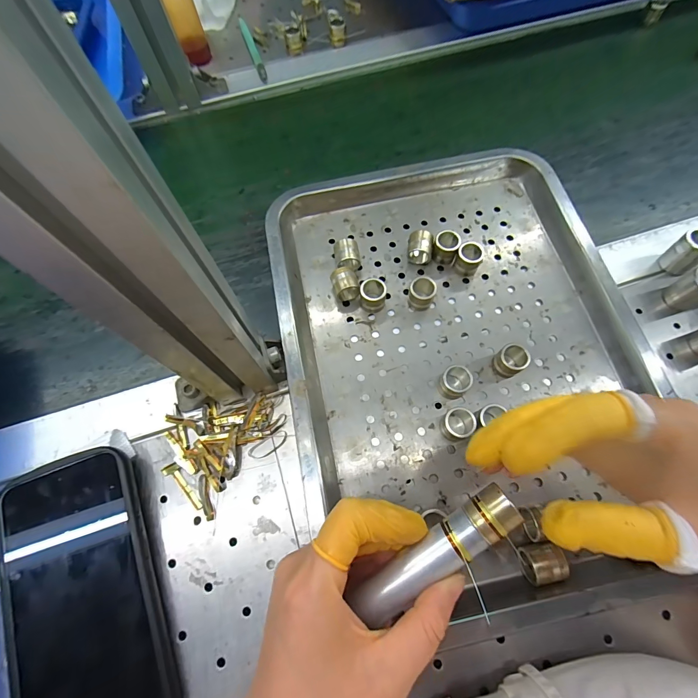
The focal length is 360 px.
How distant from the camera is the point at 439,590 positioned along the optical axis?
0.528 ft

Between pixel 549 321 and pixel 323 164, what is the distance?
0.849ft

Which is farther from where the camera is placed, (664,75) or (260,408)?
(664,75)

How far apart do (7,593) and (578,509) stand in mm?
310

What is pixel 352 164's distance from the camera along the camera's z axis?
364 millimetres

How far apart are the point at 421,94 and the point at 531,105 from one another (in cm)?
11.8

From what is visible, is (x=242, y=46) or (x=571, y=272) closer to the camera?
(x=571, y=272)

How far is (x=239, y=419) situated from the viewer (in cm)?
25.3

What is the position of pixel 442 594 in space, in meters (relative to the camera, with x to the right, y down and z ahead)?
(0.041, 0.109, 0.160)

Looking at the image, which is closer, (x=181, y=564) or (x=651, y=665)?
(x=651, y=665)

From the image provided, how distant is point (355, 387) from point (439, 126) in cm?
29.7

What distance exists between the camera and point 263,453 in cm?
25.4

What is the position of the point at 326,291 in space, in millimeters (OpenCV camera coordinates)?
(-19, -48, 299)

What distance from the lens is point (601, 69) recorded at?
0.411 meters

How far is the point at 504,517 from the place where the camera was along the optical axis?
0.161 meters

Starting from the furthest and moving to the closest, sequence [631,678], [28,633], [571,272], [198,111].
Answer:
1. [198,111]
2. [571,272]
3. [28,633]
4. [631,678]

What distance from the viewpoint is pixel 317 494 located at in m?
0.227

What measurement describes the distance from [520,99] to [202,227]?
363mm

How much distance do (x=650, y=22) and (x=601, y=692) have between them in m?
0.656

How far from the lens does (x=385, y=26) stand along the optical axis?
0.441 metres

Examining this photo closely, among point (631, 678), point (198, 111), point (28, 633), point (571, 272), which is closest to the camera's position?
point (631, 678)

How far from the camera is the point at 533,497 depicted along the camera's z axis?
0.776 feet

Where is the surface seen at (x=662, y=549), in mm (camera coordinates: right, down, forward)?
(118, 76, 136)
